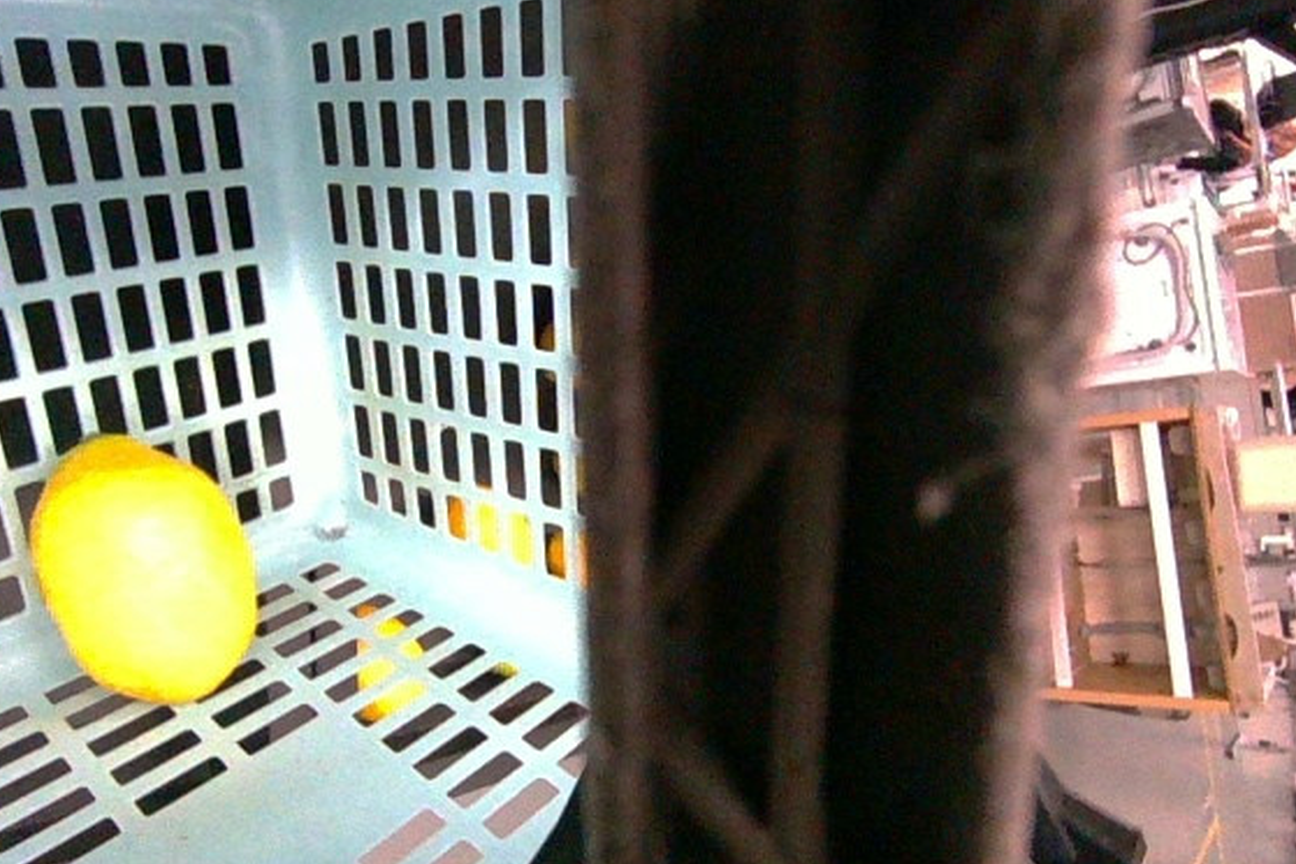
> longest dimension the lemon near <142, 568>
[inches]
approx. 3.4 inches
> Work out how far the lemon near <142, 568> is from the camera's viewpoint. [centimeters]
approx. 27.5 centimeters
